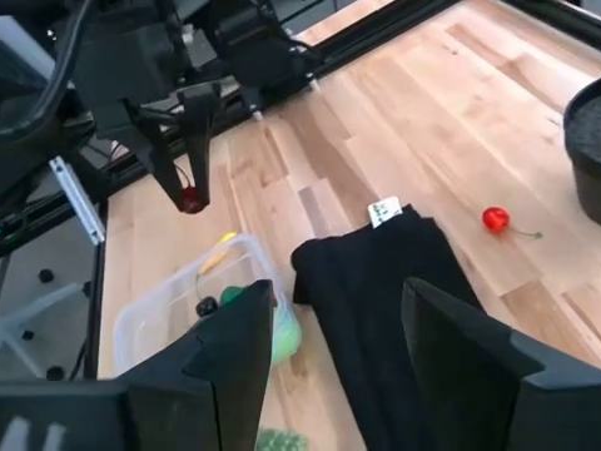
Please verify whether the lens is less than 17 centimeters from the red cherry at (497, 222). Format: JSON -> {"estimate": false}
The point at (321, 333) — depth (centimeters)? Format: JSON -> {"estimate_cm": 41.2}
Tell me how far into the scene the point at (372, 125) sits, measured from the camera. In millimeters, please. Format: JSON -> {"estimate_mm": 571}
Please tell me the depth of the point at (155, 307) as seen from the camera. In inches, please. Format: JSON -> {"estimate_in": 16.9}
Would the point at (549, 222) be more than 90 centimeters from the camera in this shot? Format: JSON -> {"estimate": false}
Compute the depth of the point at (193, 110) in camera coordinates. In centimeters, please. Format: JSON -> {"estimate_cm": 26.7}
